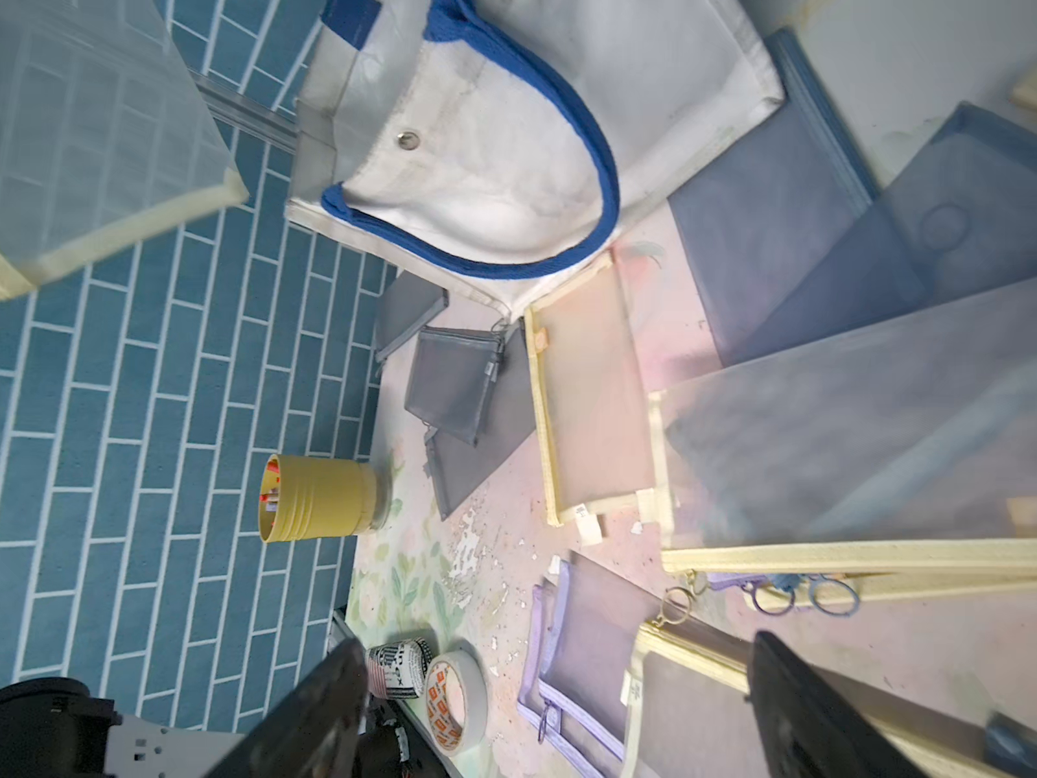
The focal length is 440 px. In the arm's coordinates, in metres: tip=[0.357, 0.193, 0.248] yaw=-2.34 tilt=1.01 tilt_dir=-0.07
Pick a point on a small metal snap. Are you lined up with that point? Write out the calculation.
Small metal snap: pixel (409, 141)
Spot straight below the gripper: (833, 573)
Offset right in the picture ≈ -0.131 m
Offset up in the picture ≈ 0.223 m
Picture right, in the arm's axes = (cos(yaw), sin(yaw)) = (cos(-2.34), sin(-2.34)) = (-0.696, -0.718)
Picture up, in the arm's axes = (-sin(yaw), cos(yaw)) = (0.718, -0.696)
Move = offset right * picture right + offset up * picture up = -0.131 * (-0.696, -0.718) + 0.223 * (0.718, -0.696) = (0.251, -0.061) m
Goal = tip + move = (0.357, 0.193) + (0.251, -0.061) = (0.608, 0.132) m
Distance to move = sqrt(0.251^2 + (-0.061)^2) = 0.258 m
Lined up (within 0.02 m)? 0.258 >= 0.02, so no
